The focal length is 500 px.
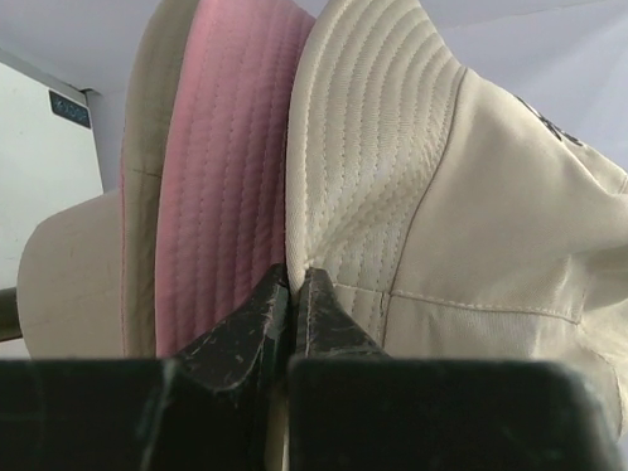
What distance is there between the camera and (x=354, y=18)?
18.0 centimetres

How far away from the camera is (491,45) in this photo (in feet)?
2.646

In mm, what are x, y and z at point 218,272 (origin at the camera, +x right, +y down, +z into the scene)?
(-31, 12, 161)

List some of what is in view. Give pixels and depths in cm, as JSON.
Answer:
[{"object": "beige hat", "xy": [491, 231], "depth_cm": 19.5}, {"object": "pink brim", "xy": [227, 168], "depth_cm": 16.2}]

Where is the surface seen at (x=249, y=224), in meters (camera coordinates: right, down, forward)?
(-0.022, -0.004, 0.165)

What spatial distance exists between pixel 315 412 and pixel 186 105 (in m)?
0.139

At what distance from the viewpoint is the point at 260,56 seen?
171mm

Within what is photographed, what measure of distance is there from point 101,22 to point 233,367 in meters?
0.667

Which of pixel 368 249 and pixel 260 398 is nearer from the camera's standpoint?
pixel 260 398

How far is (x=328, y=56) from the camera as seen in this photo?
0.566 feet

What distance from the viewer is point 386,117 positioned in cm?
18.6

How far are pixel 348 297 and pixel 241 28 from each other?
10.1cm

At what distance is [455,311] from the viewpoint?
7.28 inches

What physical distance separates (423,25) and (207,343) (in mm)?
169

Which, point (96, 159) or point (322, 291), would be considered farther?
point (96, 159)

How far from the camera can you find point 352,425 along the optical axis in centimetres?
3.1

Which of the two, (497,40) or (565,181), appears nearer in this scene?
(565,181)

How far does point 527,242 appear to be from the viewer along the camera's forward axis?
0.640 feet
